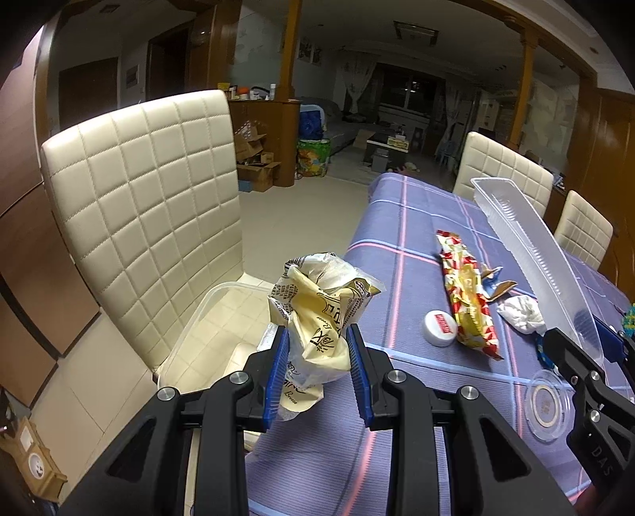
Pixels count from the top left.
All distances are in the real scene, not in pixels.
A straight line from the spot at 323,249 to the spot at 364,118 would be 495.1 cm long.
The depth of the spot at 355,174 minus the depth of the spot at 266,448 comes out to 275.0 cm.
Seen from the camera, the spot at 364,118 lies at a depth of 497.2 cm.
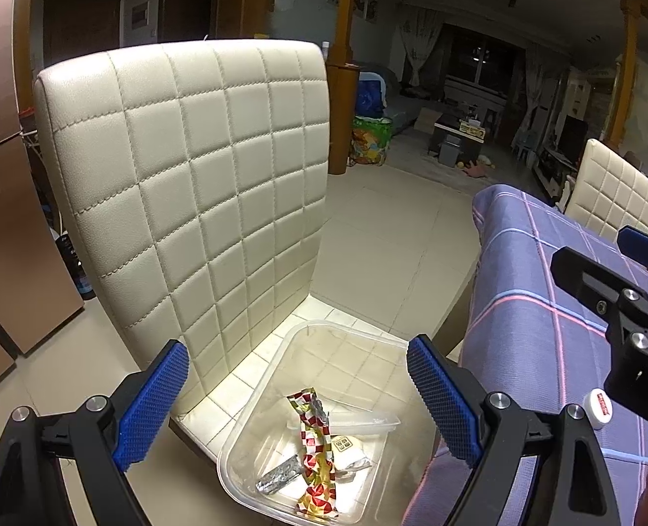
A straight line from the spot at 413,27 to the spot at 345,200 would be 487.2 cm long.
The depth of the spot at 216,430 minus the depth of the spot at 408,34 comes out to -398.8 cm.
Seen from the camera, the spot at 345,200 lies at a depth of 204.6 cm.
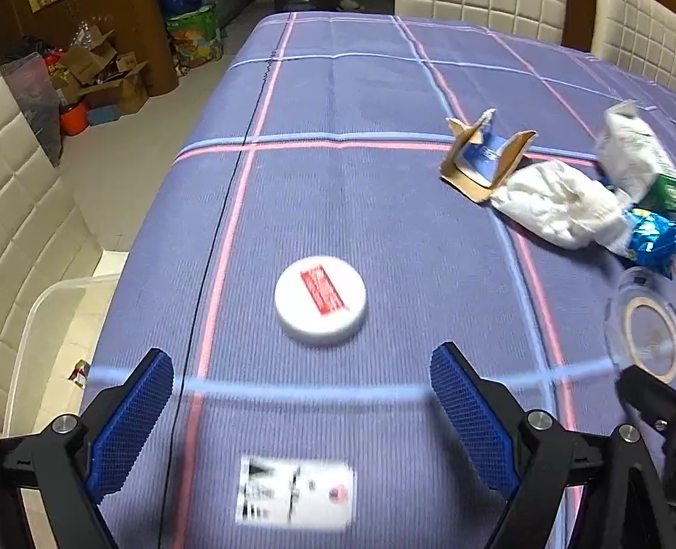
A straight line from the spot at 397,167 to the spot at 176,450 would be 19.8 cm long.
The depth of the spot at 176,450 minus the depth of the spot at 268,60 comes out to -20.8 cm.
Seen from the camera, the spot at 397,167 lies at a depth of 21.8 cm.
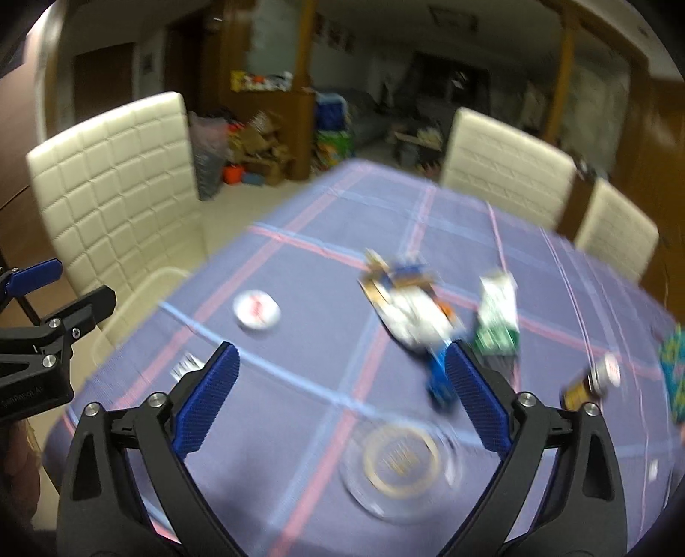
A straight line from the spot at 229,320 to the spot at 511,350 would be 24.8 cm long.
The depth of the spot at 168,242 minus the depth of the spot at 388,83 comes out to -411.5 cm.
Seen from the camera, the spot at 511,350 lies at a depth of 17.3 cm.
